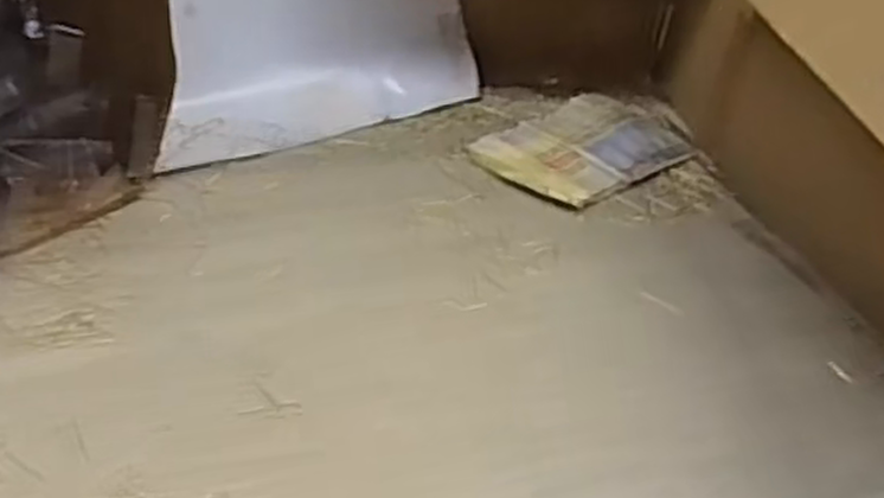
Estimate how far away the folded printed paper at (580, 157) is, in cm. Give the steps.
Opposite edges: (466, 147), (694, 154)
Real size ≈ 22.3 cm
Size in the image = sqrt((694 - 466)^2 + (154 - 147)^2) = 228 px
Focal length ≈ 940 px
Distance from the camera = focal length * real size / size in the image = 940 * 22.3 / 228 = 91.9 cm
